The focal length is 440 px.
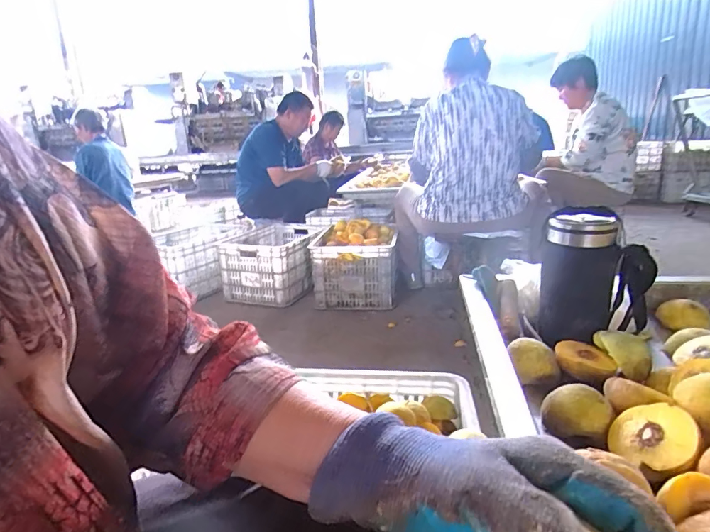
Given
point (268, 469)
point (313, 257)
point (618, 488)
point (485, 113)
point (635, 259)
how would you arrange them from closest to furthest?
point (618, 488), point (268, 469), point (635, 259), point (485, 113), point (313, 257)

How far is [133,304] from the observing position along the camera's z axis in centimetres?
23.9

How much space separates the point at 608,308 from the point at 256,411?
1.505 ft

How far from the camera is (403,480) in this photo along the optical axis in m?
0.19

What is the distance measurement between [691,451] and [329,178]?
8.000 ft

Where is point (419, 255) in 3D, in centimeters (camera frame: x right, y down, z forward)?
(30.1, -4.8, 204.0)

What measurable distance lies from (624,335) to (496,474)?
1.427ft

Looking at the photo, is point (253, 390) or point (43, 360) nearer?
point (43, 360)

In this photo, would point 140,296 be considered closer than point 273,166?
Yes

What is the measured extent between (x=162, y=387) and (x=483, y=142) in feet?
4.99

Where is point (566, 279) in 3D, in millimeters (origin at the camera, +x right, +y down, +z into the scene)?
(263, 16, 542)

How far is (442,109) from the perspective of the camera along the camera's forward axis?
1588mm

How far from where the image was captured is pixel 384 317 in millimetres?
1787

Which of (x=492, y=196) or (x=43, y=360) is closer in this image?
(x=43, y=360)

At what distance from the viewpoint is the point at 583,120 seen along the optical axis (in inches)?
97.11

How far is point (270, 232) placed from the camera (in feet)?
7.67

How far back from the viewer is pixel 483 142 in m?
1.57

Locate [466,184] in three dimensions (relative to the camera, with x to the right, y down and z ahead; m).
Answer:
(0.412, -0.304, 1.616)

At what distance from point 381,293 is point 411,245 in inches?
14.44

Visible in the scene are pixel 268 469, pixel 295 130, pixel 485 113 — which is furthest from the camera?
pixel 295 130

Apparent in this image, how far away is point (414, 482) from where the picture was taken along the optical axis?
0.18 m

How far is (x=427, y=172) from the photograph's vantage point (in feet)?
5.62

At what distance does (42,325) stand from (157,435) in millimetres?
108
